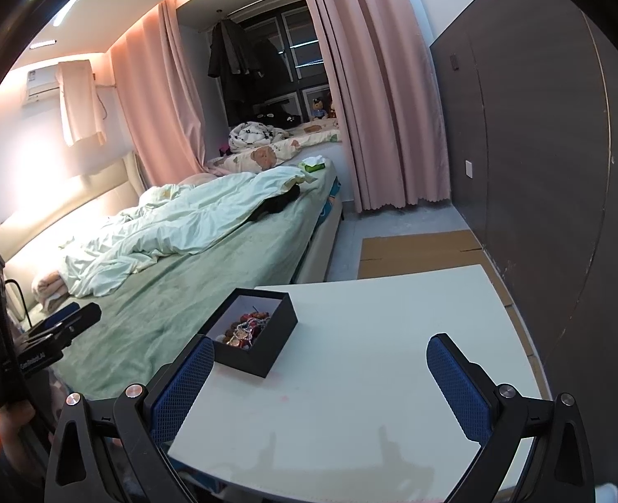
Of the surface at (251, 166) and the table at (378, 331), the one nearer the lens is the table at (378, 331).
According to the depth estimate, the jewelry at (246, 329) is 35.8cm from the camera.
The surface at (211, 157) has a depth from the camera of 217.0cm.
